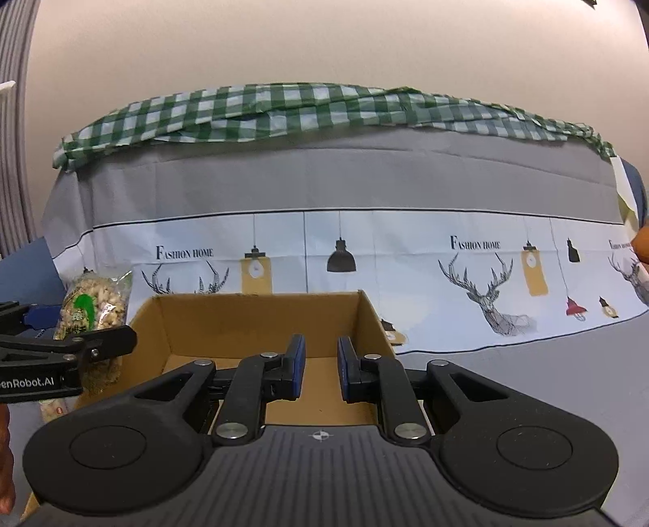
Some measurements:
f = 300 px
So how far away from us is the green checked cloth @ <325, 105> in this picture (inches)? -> 21.7 in
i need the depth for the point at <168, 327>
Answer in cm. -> 37.2 cm
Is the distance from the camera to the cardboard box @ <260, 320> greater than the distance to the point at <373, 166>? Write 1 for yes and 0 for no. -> 0
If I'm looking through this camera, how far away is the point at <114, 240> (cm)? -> 53.9 cm
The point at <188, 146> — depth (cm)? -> 53.8 cm
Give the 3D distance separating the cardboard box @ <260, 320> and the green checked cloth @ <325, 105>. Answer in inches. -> 17.5 in
